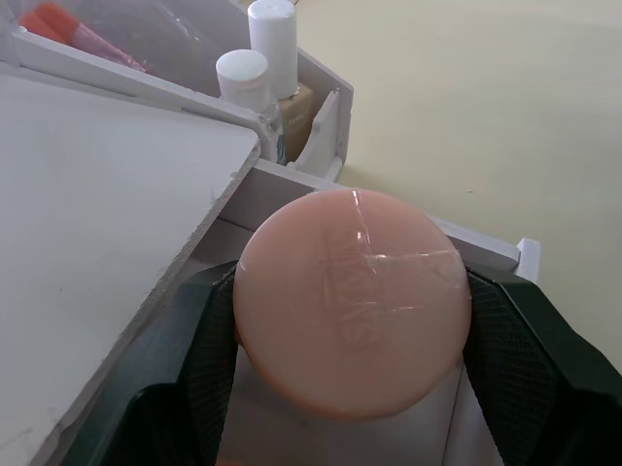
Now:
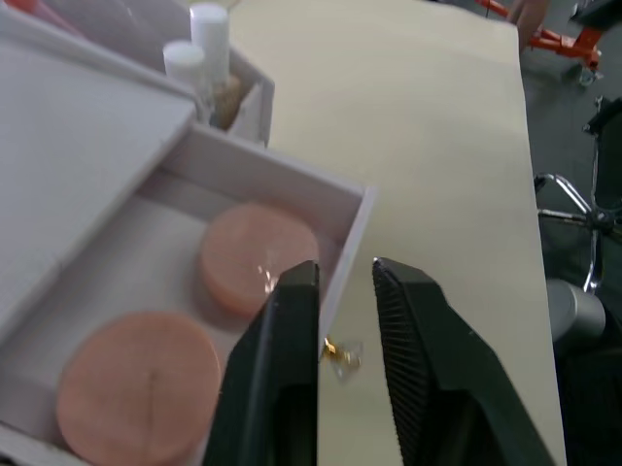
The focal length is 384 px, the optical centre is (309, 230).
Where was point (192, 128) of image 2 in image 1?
[255, 166]
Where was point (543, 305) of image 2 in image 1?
out of view
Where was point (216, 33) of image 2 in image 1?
[280, 33]
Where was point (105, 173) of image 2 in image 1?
[138, 255]
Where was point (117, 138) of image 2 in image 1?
[155, 196]
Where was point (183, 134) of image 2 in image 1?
[244, 176]
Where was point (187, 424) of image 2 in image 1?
out of view
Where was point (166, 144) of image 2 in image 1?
[223, 199]
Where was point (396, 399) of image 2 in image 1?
on the gripper
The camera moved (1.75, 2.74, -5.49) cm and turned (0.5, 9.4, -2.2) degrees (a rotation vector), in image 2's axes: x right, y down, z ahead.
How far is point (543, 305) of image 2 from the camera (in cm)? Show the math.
Match in image 1: out of view, so can't triangulate
Depth by eye ≈ 27.6 cm
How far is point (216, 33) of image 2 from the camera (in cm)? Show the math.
Match in image 1: (280, 33)
Lens distortion: small
With the camera's turn undone = (280, 33) rotated by (-0.5, -9.4, 2.2) degrees = (223, 30)
Disparity in x = 223 - 216 = 7 px, too small to triangulate
Depth by eye ≈ 23.3 cm
